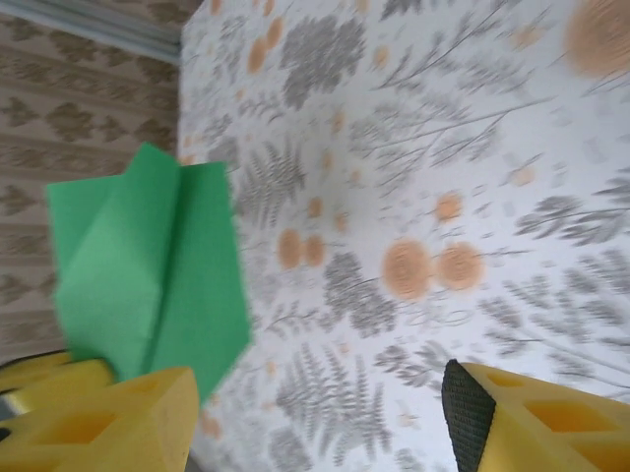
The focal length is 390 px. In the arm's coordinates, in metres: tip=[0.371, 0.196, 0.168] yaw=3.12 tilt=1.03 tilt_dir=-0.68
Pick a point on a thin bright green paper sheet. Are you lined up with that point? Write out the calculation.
Thin bright green paper sheet: at (150, 299)
Where the gripper would land if it went straight down: (573, 325)
Gap right in the image ≈ -0.129 m
Gap up in the image ≈ 0.016 m
Image right, in the arm's axes = (cos(yaw), sin(yaw)) = (cos(3.12), sin(3.12)) = (-1.000, 0.022)
Image up, in the arm's axes = (-sin(yaw), cos(yaw)) = (-0.022, -1.000)
Move = gap right × image right + gap up × image up = -0.129 × (-1.000, 0.022) + 0.016 × (-0.022, -1.000) = (0.129, -0.019) m
Target = tip + move = (0.371, 0.196) + (0.129, -0.019) = (0.500, 0.177) m
Length of the move = √(0.129² + (-0.019)²) = 0.130 m
Lined up (within 0.02 m)? 0.130 ≥ 0.02, so no
